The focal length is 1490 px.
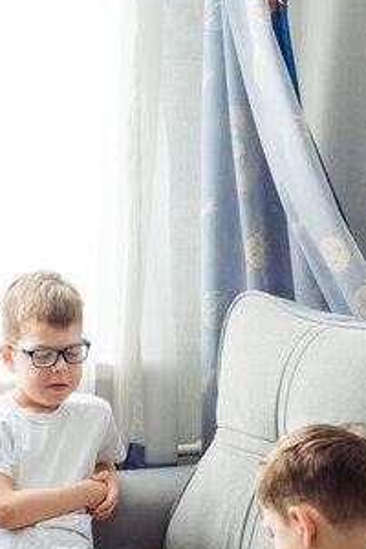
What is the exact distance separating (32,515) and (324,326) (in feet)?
2.21

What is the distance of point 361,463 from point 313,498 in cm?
9

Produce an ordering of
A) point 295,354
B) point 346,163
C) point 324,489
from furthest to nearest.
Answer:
point 346,163 > point 295,354 > point 324,489

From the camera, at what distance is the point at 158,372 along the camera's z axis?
340 centimetres

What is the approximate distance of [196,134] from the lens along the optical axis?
3.53 m

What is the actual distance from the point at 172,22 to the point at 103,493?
3.80 ft

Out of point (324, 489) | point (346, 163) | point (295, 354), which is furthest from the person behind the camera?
point (346, 163)

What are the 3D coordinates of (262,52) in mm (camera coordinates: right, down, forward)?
(170, -476, 3210)

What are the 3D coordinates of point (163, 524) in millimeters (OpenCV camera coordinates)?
(-40, 525, 3115)

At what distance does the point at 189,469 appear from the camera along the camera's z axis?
3280 mm

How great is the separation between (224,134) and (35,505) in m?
1.01

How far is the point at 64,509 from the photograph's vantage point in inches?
113

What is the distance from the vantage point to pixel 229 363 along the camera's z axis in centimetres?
310

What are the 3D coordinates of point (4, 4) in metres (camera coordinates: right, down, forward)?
(-0.38, -0.57, 3.17)

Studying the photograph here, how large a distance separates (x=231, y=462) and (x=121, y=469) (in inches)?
18.6

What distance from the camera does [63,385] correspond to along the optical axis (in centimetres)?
290

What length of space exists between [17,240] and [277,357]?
2.13ft

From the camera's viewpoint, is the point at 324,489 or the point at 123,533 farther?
the point at 123,533

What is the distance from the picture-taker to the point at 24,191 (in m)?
3.21

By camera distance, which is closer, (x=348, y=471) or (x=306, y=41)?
(x=348, y=471)

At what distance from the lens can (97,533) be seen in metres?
3.03

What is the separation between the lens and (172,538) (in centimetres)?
304
